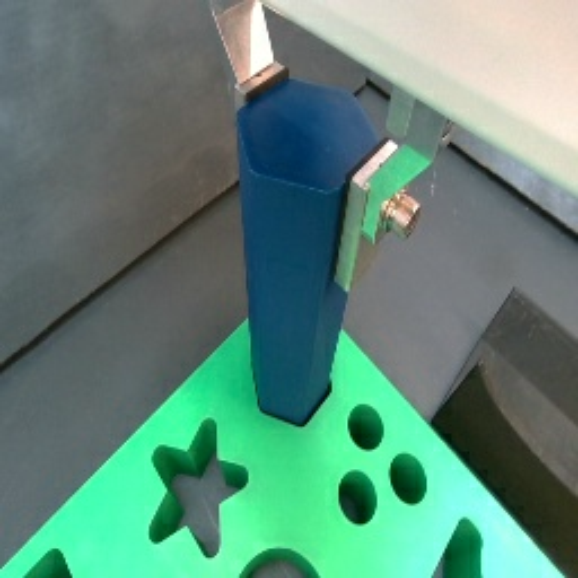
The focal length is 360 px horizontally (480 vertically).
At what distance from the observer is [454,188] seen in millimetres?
390

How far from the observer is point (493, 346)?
0.295 metres

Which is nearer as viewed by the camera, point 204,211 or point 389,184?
point 389,184

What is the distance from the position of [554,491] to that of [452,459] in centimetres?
6.4

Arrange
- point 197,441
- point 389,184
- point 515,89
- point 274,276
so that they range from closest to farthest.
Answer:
point 515,89, point 389,184, point 274,276, point 197,441

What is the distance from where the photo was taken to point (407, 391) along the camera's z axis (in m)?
0.282

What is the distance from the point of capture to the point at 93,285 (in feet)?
0.989

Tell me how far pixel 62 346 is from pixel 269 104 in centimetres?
24.8

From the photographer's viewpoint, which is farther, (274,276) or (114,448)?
(114,448)

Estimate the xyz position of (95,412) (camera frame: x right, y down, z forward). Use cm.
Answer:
(-14.0, 6.8, 26.3)

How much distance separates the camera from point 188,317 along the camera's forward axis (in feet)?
0.992

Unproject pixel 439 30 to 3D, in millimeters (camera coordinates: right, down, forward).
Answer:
(31, -39, 69)

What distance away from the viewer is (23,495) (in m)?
0.236

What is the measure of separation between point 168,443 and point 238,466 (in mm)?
43

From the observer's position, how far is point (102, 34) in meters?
0.279

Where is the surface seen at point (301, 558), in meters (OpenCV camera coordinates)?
(0.010, 0.109, 0.191)

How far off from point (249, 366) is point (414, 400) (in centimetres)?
13.7

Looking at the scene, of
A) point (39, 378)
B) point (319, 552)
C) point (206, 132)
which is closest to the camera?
point (319, 552)

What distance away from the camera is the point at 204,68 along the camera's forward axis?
32.8 centimetres

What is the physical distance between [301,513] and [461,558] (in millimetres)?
100

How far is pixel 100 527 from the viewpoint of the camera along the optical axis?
18.8 centimetres

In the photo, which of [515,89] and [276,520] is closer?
[515,89]

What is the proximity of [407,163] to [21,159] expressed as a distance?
28.2cm
